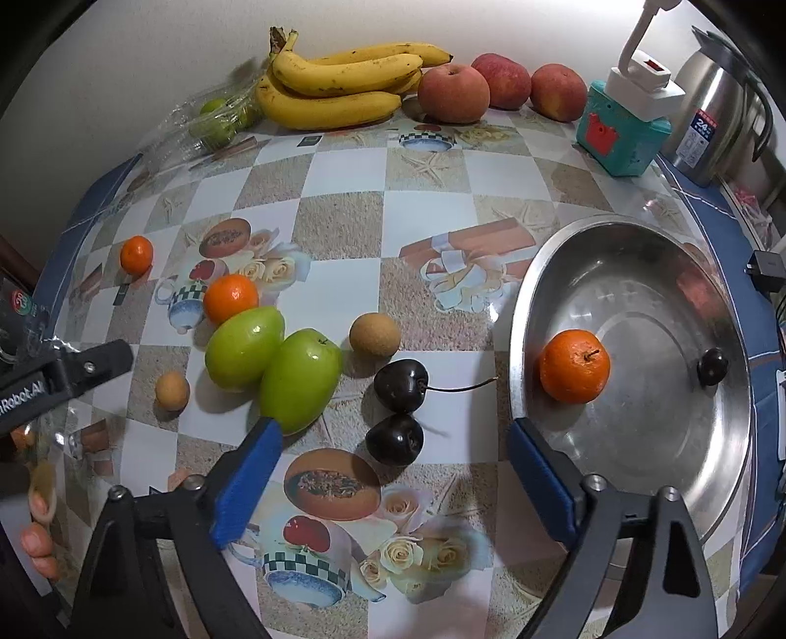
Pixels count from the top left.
How distant is the orange at (574, 364) from the small dark round fruit at (394, 442)? Answer: 3.7 inches
How wide do my fingers need to spread to hold the small dark round fruit at (394, 442)? Answer: 1.0 inches
Range to the small dark round fruit at (394, 442)? Answer: 5.2 inches
What distance is the orange at (574, 364) from the camera at? Answer: 4.9 inches
